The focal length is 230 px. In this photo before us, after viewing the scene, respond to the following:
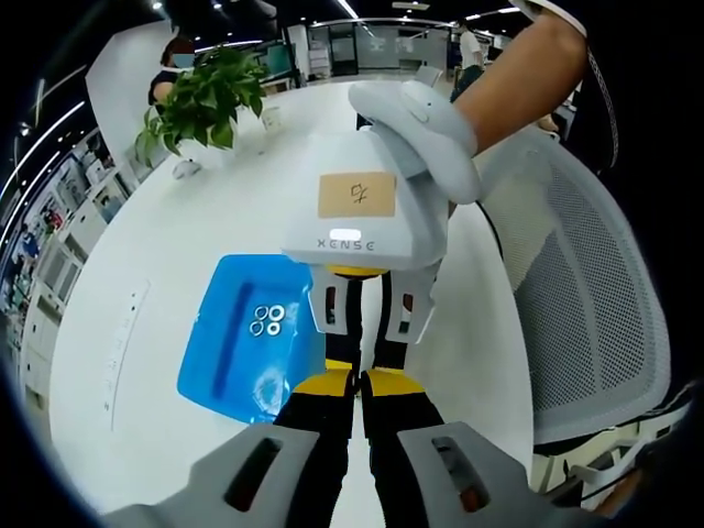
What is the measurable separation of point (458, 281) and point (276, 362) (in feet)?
0.741

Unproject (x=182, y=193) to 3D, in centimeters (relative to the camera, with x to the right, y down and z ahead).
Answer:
(-47.5, -19.5, 47.7)

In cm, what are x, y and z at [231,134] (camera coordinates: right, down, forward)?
(-29.6, -30.6, 42.6)

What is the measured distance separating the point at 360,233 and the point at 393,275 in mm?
75

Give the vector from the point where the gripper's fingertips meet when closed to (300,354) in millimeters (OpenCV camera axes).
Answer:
(-52, 18, 69)

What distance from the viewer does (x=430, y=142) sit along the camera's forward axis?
63mm

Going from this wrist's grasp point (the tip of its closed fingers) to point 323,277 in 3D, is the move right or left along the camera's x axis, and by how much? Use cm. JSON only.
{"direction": "left", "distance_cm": 2.6}

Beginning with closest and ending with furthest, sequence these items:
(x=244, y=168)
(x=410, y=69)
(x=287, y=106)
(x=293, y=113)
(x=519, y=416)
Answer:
(x=519, y=416) → (x=244, y=168) → (x=293, y=113) → (x=287, y=106) → (x=410, y=69)

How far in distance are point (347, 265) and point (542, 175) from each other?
0.370m

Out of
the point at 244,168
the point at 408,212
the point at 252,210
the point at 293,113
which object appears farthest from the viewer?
the point at 293,113

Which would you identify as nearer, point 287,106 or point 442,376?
point 442,376

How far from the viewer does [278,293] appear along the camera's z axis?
10.56 inches

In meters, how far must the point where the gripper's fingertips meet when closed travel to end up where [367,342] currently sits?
0.114

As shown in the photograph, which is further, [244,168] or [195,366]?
[244,168]

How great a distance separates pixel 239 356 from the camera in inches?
8.64

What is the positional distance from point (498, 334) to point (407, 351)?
0.350 ft

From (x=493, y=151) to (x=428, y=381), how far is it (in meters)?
0.379

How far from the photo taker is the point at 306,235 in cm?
7.6

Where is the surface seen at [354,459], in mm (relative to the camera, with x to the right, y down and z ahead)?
(-2, 175, 155)

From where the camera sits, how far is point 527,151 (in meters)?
0.268

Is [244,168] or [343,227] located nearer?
[343,227]

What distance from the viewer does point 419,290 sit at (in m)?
0.141

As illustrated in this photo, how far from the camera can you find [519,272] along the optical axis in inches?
13.46

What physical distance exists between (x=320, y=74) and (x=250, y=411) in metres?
6.196

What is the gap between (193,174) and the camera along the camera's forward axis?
54.3 cm

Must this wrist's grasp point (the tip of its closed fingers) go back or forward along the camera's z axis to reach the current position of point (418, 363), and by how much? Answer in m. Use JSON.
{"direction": "forward", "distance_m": 0.093}

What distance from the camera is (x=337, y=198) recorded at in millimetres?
73
